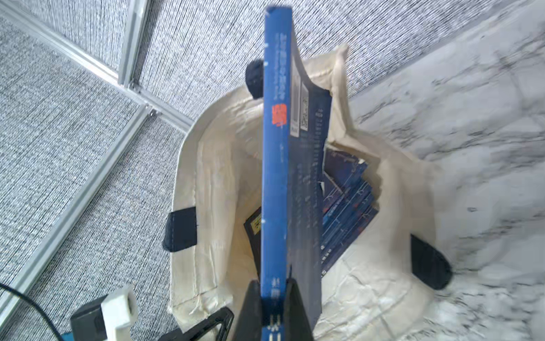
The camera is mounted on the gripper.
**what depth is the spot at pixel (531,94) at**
I'd say 25.4 cm.

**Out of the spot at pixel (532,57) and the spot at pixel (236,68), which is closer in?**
The spot at pixel (532,57) is nearer.

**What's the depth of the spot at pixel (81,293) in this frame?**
57.2 cm or so.

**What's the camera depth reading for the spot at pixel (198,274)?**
About 25.3 cm from the camera.

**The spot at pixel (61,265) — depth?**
About 56.5 cm from the camera.

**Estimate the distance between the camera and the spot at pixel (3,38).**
Looks like 60.4 cm.

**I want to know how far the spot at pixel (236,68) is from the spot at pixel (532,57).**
Around 50.5 cm.

